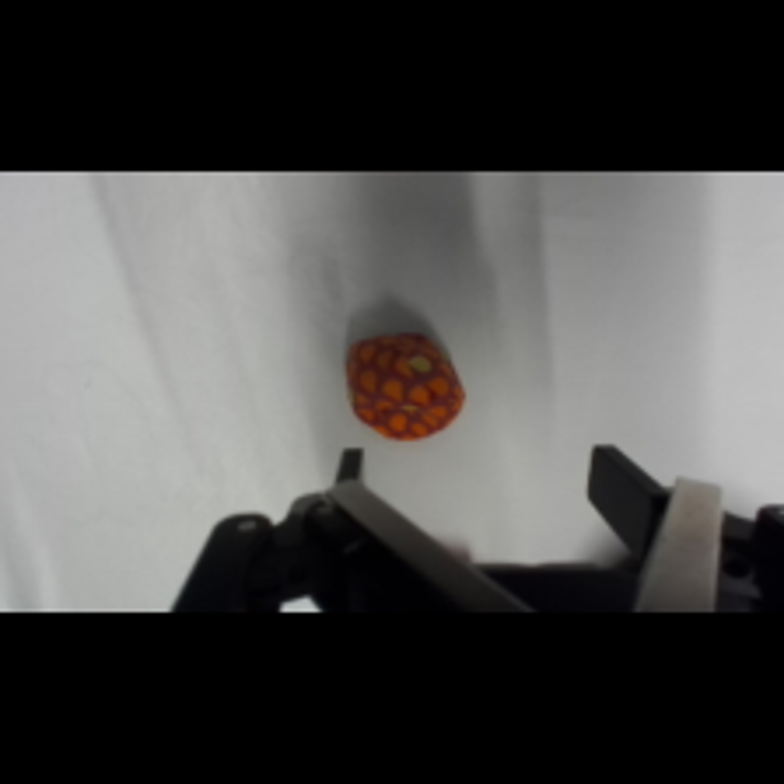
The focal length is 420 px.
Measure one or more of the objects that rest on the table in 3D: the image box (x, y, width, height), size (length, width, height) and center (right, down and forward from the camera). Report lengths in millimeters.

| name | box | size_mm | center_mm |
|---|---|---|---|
| orange patterned toy fruit | [346, 332, 120, 109] | [62, 58, 56] | [8, -4, 245] |

